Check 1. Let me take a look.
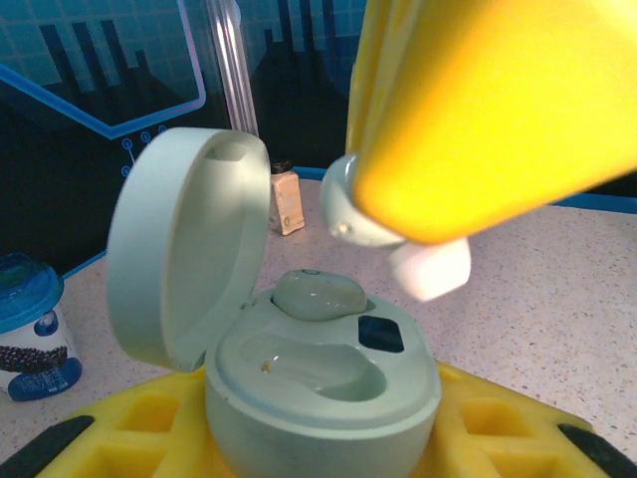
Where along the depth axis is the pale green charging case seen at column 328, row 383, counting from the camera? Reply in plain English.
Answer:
The z-distance from the camera to the pale green charging case seen at column 328, row 383 is 6.0 centimeters.
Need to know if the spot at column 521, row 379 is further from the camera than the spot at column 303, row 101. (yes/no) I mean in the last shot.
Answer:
no
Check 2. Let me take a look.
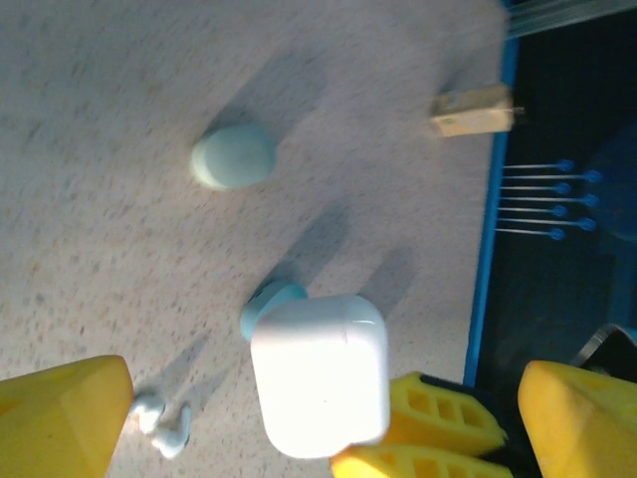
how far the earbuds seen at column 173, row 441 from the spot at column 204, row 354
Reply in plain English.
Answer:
The spot at column 204, row 354 lies at a distance from the earbuds seen at column 173, row 441 of about 5.9 centimeters.
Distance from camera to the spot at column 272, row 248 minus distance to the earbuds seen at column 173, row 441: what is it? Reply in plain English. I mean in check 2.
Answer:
Seen from the camera, the spot at column 272, row 248 lies further off than the earbuds seen at column 173, row 441 by about 6.1 centimeters.
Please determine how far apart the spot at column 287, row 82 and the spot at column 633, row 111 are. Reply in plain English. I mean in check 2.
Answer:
In the real scene, the spot at column 287, row 82 and the spot at column 633, row 111 are separated by 54.2 centimeters, point to point.
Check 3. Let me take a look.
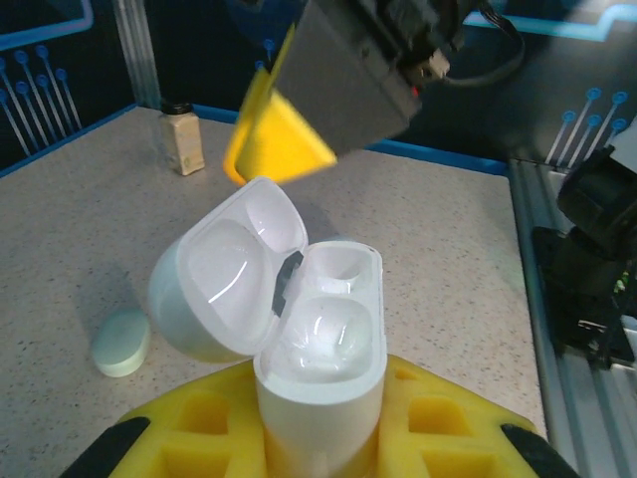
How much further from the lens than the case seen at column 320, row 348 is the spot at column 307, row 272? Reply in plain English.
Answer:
Relative to the case seen at column 320, row 348, the spot at column 307, row 272 is further back by 2.2 centimeters.
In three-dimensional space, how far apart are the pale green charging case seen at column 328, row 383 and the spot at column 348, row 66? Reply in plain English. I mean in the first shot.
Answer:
The distance separating the pale green charging case seen at column 328, row 383 and the spot at column 348, row 66 is roughly 68.9 centimeters.
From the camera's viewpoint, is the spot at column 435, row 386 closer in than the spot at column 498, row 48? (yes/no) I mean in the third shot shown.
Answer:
yes
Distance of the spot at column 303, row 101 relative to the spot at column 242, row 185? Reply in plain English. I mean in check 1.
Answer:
The Euclidean distance from the spot at column 242, row 185 to the spot at column 303, row 101 measures 69.9 centimeters.
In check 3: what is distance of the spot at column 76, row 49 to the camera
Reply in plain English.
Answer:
The spot at column 76, row 49 is at a depth of 65.1 centimeters.
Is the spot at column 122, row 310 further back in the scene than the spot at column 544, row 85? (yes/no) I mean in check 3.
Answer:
no
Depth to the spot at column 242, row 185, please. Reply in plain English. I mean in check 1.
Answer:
The image puts the spot at column 242, row 185 at a depth of 8.9 centimeters.
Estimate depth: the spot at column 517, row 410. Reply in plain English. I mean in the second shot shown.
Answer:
The camera sees the spot at column 517, row 410 at a depth of 18.2 centimeters.
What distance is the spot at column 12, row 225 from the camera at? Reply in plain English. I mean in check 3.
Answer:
The spot at column 12, row 225 lies at roughly 46.4 centimeters from the camera.
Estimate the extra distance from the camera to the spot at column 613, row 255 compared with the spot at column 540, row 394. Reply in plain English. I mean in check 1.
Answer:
The camera's distance to the spot at column 613, row 255 is greater than its distance to the spot at column 540, row 394 by 13.9 centimeters.
